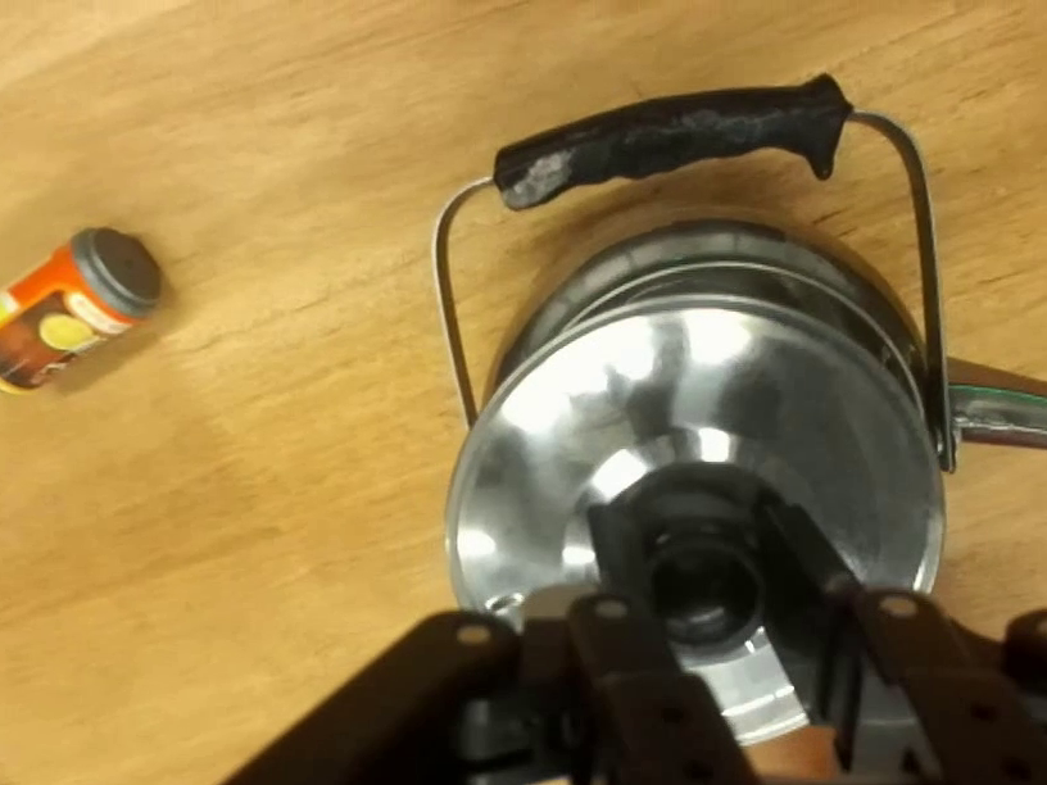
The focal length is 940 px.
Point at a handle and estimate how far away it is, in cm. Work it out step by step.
Pixel: (656, 136)
Opposite edges: (496, 159), (843, 124)
Size in the image = sqrt((843 - 496)**2 + (159 - 124)**2) = 349 px
Physical size ~ 7.3 cm
Depth = focal length * physical size / size in the image = 940 * 7.3 / 349 = 19.7 cm
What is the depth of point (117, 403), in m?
0.301
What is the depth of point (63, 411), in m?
0.304
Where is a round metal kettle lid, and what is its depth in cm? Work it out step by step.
Pixel: (696, 380)
Opposite edges: (457, 464), (928, 433)
Size in the image = sqrt((928 - 457)**2 + (464 - 433)**2) = 472 px
Physical size ~ 8.8 cm
Depth = focal length * physical size / size in the image = 940 * 8.8 / 472 = 17.5 cm
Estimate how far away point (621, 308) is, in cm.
16.9
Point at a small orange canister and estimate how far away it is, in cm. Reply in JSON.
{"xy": [85, 296], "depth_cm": 26.0}
